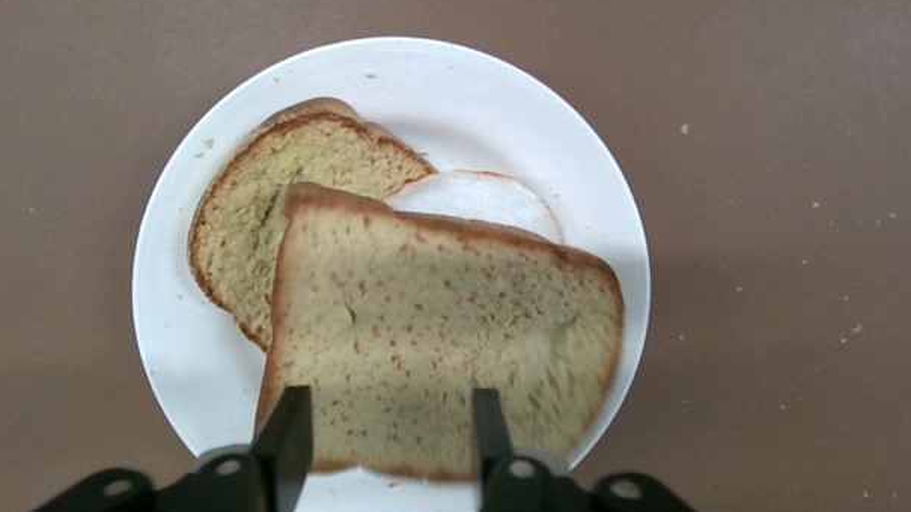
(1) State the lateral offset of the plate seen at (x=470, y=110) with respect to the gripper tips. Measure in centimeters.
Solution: 2.8 centimeters to the right.
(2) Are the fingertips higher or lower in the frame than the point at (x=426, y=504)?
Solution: Higher.
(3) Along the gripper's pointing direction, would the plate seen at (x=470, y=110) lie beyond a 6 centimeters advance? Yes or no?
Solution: Yes.
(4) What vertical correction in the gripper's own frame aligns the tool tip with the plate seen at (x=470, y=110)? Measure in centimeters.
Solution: 9.2 centimeters up.
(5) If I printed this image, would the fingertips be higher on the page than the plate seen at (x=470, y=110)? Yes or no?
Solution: No.
